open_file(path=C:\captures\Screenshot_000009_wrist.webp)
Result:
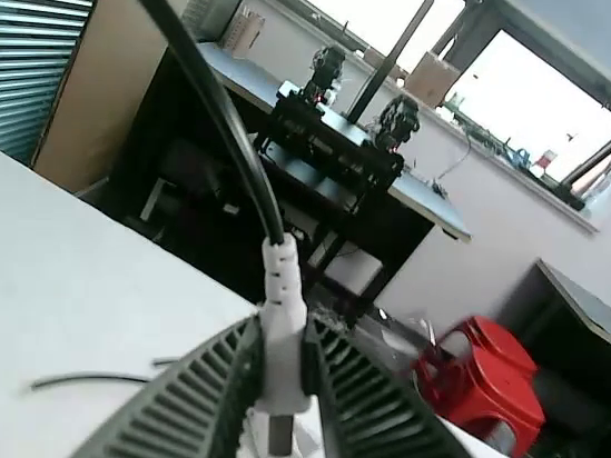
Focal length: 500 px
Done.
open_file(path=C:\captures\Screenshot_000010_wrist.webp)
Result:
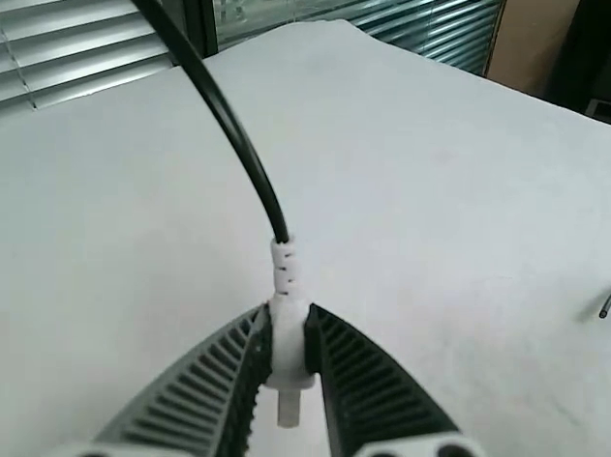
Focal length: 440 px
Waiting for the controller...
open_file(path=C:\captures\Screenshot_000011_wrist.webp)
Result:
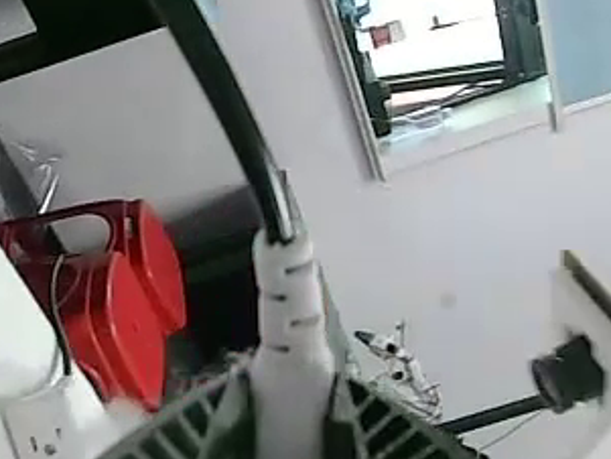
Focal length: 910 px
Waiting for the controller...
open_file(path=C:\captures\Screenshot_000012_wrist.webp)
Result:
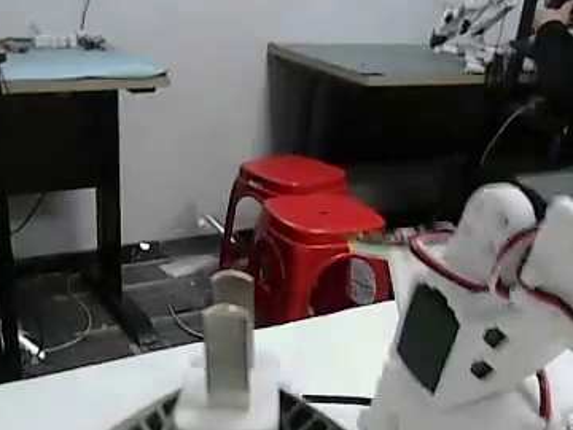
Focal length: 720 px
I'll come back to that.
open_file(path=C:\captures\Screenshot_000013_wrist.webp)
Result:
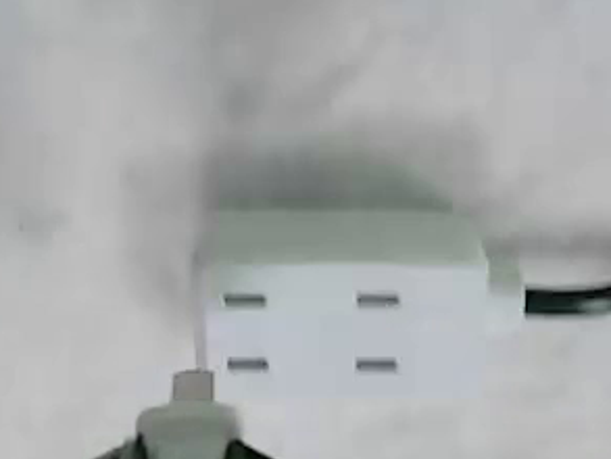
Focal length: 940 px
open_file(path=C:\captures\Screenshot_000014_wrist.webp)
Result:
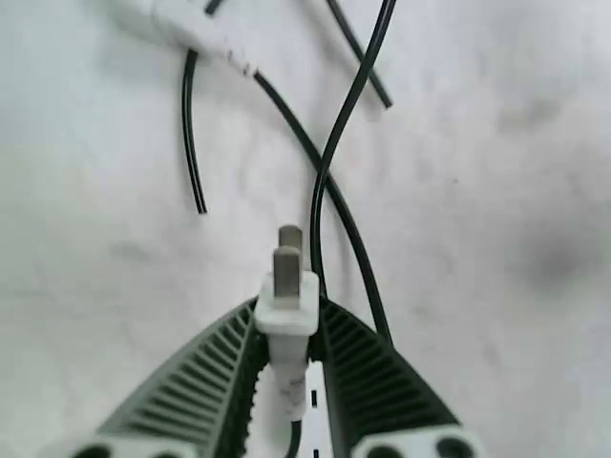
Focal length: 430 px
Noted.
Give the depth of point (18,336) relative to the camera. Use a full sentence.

Seen from the camera, point (18,336) lies at a depth of 0.19 m.

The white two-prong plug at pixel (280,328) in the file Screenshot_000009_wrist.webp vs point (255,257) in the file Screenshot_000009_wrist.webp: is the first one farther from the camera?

no

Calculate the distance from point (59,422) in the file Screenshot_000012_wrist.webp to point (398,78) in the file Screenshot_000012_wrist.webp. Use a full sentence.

As the crow flies, point (59,422) in the file Screenshot_000012_wrist.webp to point (398,78) in the file Screenshot_000012_wrist.webp is 1.58 m.

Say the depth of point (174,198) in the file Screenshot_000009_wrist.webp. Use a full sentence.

The range from the camera to point (174,198) in the file Screenshot_000009_wrist.webp is 1.78 m.

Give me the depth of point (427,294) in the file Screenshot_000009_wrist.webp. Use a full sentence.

The image puts point (427,294) in the file Screenshot_000009_wrist.webp at a depth of 2.27 m.

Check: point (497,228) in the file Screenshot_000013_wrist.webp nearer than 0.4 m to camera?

yes

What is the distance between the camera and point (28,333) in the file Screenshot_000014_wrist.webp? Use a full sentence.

The camera's distance to point (28,333) in the file Screenshot_000014_wrist.webp comes out to 0.19 m.

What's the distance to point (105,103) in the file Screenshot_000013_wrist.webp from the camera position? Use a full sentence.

The camera's distance to point (105,103) in the file Screenshot_000013_wrist.webp comes out to 0.17 m.

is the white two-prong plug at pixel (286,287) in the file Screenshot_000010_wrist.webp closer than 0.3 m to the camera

yes

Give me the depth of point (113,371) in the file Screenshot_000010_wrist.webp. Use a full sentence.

The camera is separated from point (113,371) in the file Screenshot_000010_wrist.webp by 0.21 m.

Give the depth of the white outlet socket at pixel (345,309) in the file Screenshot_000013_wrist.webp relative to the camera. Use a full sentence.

Measured from the camera, the white outlet socket at pixel (345,309) in the file Screenshot_000013_wrist.webp is 0.17 m away.

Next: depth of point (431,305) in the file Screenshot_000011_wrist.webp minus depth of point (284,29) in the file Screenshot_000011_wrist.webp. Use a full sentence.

Point (431,305) in the file Screenshot_000011_wrist.webp sits deeper in the scene than point (284,29) in the file Screenshot_000011_wrist.webp, by 0.43 m.

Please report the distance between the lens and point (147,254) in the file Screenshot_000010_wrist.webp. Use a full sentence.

The estimated depth of point (147,254) in the file Screenshot_000010_wrist.webp from the camera is 0.26 m.

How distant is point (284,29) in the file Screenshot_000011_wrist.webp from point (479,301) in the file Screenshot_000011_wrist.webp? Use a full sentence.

Measured in 3D, the distance from point (479,301) in the file Screenshot_000011_wrist.webp to point (284,29) in the file Screenshot_000011_wrist.webp is 0.95 m.

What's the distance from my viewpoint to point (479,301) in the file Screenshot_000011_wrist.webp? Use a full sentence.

Point (479,301) in the file Screenshot_000011_wrist.webp has a depth from the camera of 2.53 m.

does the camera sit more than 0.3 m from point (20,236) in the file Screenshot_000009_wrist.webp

yes

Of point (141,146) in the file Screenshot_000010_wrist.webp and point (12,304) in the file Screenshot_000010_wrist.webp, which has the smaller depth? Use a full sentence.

Of point (141,146) in the file Screenshot_000010_wrist.webp and point (12,304) in the file Screenshot_000010_wrist.webp, nearest the camera position is point (12,304) in the file Screenshot_000010_wrist.webp.

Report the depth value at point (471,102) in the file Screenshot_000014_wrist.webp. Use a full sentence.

The depth of point (471,102) in the file Screenshot_000014_wrist.webp is 0.20 m.

